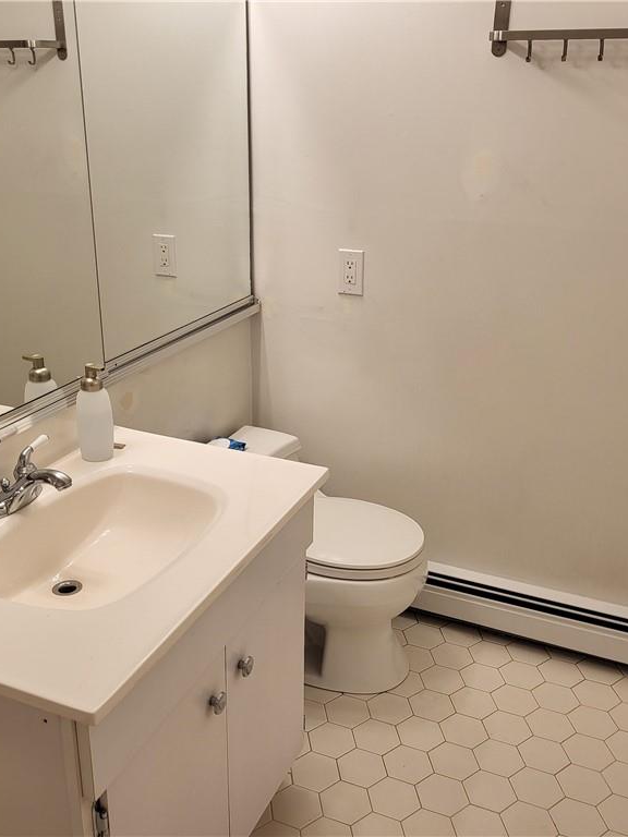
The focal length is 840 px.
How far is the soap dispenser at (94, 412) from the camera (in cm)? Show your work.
Endpoints: (89, 363), (98, 462)
True span ~ 19.9 cm
Apparent span = sqrt((98 - 89)**2 + (462 - 363)**2) = 99 px
Depth = focal length * true span / apparent span = 840 * 19.9 / 99 = 168.8 cm
